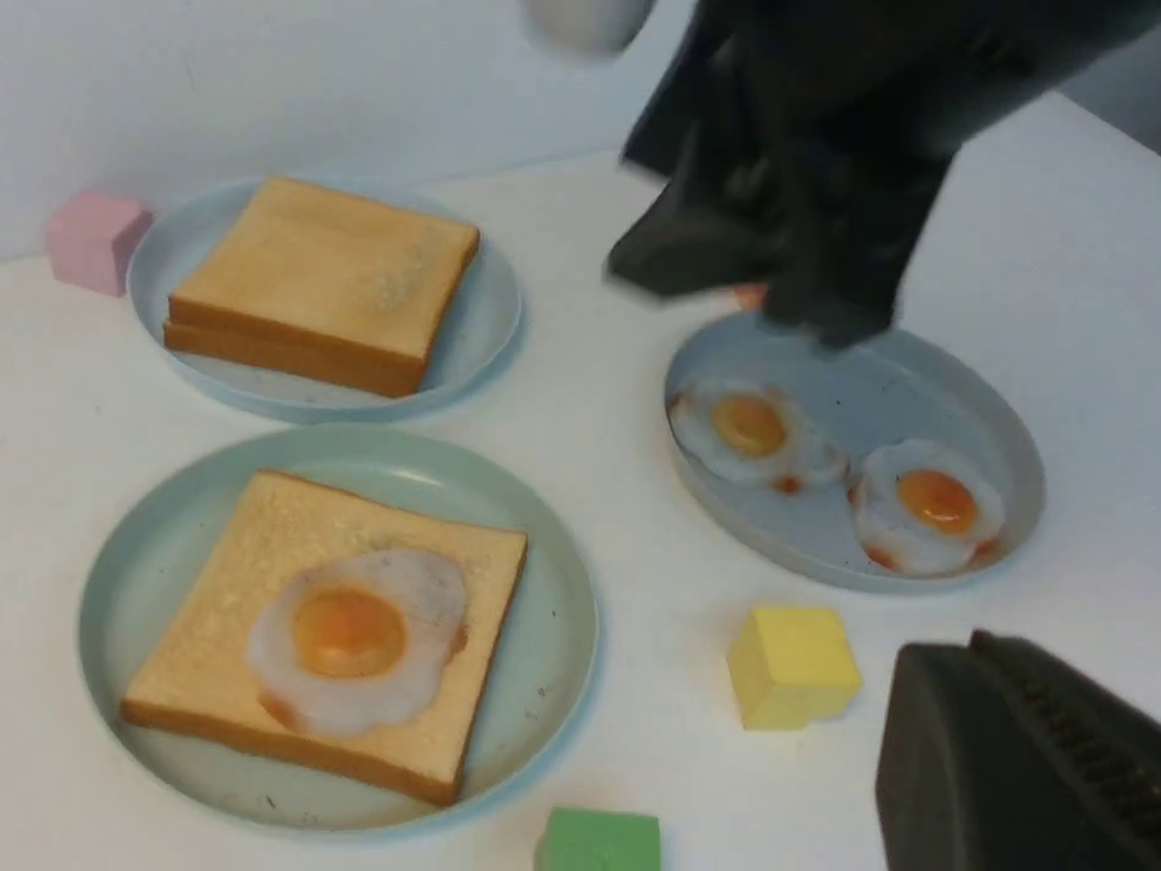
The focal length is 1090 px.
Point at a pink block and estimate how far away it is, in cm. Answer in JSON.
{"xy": [94, 241], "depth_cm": 51.0}
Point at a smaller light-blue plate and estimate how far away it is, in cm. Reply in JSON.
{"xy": [487, 289], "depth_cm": 58.4}
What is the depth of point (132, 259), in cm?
52.5
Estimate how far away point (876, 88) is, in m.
0.23
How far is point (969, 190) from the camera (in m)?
0.75
